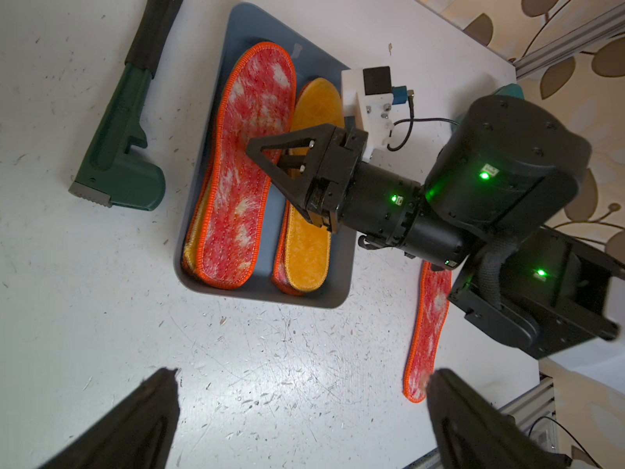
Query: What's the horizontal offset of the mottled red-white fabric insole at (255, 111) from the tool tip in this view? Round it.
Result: That's 5 cm to the left.
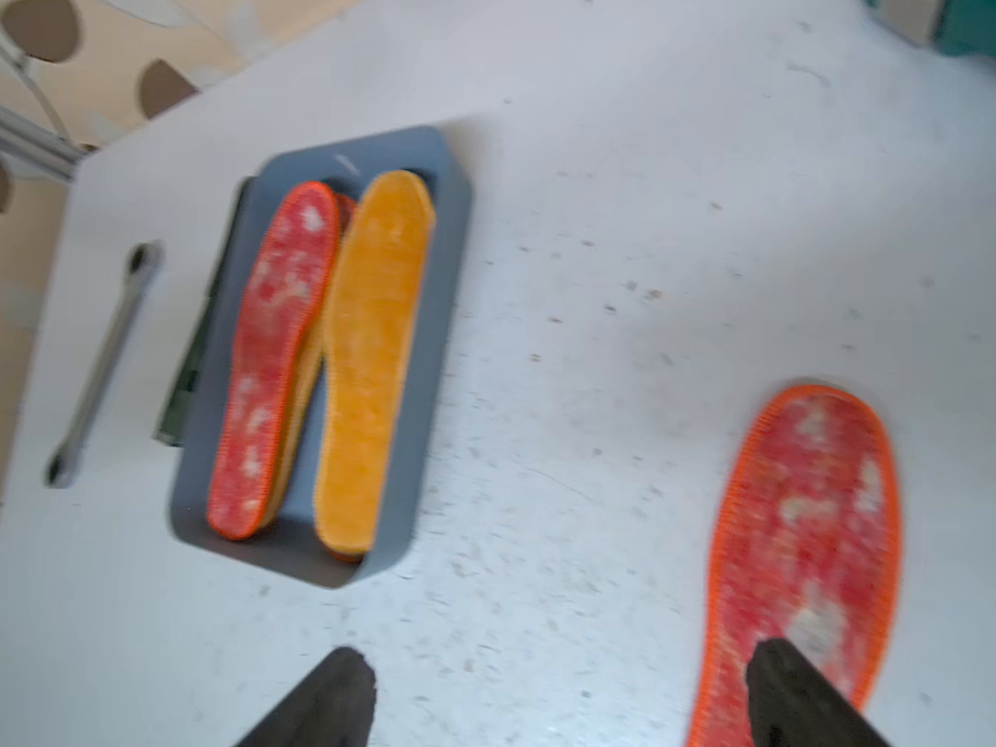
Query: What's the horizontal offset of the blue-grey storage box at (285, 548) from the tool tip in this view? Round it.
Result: That's 18 cm to the left.
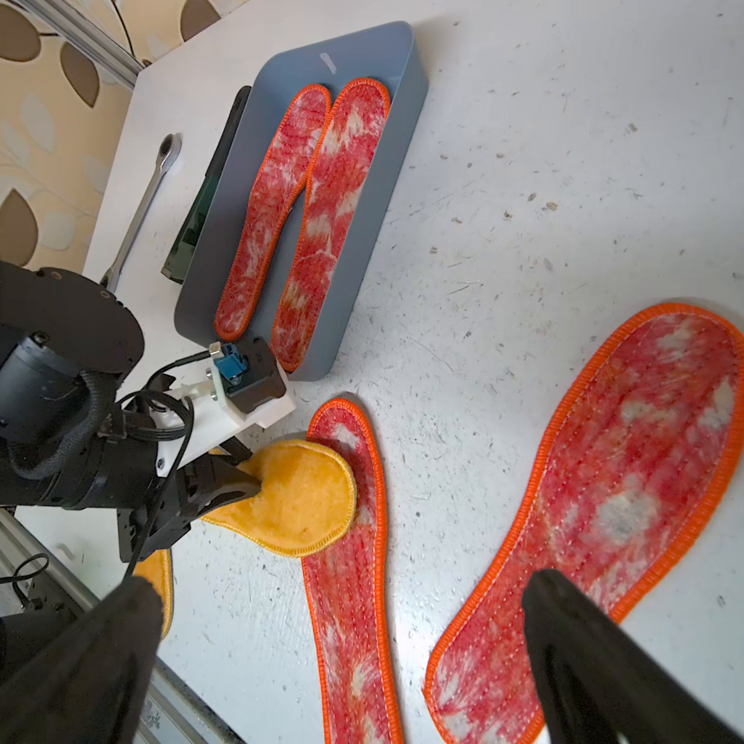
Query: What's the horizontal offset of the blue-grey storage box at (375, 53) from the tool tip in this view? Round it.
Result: That's 3 cm to the right.
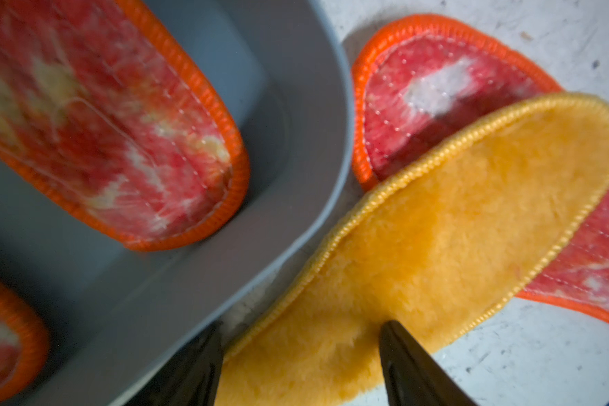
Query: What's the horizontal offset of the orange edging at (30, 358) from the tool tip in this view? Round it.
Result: That's 9 cm to the left.
